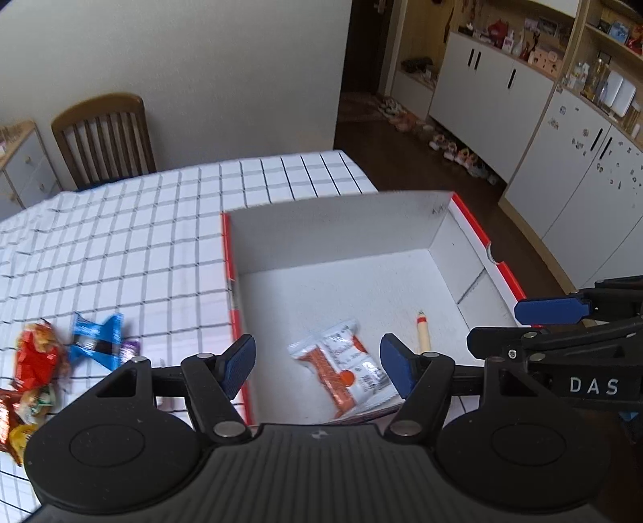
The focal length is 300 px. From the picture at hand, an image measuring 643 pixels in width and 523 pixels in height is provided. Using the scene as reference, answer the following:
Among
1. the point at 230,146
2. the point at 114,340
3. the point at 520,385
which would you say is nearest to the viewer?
the point at 520,385

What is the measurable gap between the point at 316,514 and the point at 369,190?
487 millimetres

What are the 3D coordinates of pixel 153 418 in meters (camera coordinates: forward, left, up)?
(0.057, 0.039, -0.035)

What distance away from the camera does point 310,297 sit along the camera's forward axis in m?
0.35

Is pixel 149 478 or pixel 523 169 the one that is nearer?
pixel 149 478

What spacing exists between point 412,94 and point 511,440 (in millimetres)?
2792

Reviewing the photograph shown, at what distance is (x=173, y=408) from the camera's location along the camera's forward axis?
252 mm

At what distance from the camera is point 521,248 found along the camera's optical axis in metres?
1.50

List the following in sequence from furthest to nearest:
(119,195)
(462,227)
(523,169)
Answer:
1. (523,169)
2. (119,195)
3. (462,227)

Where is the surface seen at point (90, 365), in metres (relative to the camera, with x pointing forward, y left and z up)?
(0.261, 0.266, -0.113)

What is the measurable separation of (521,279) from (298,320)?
1.51m

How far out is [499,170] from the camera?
5.342 feet

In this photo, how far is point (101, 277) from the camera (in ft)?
1.10

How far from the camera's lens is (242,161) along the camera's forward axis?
0.51 meters

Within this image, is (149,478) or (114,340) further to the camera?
(114,340)

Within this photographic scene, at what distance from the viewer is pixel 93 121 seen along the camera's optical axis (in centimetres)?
77.5

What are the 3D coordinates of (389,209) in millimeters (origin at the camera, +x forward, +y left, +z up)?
(335, -81, 68)

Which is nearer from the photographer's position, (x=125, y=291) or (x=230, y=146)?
(x=125, y=291)

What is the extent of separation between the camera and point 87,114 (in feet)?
2.37

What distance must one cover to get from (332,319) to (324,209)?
121 millimetres

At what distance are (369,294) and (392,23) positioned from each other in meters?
2.84

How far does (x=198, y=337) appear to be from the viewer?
12.02 inches

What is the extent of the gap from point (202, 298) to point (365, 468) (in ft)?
1.06
